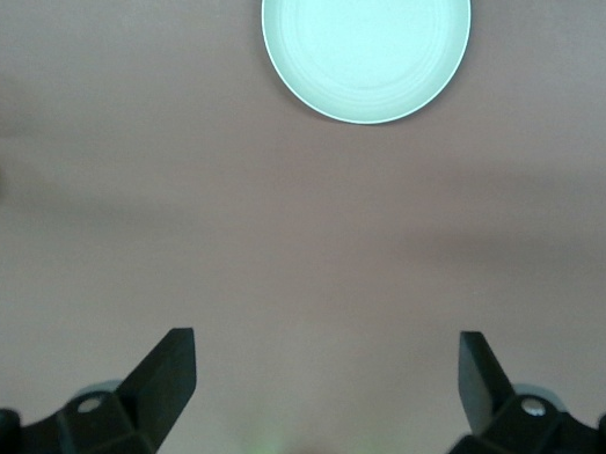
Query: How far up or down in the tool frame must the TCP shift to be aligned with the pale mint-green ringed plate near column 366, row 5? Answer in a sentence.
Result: In the gripper frame, the vertical correction needed to align with the pale mint-green ringed plate near column 366, row 5 is 211 millimeters up.
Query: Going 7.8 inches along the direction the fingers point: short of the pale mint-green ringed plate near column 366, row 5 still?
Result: yes
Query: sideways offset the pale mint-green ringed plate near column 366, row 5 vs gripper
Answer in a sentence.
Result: With respect to the gripper tips, the lateral displacement of the pale mint-green ringed plate near column 366, row 5 is 20 millimeters right.
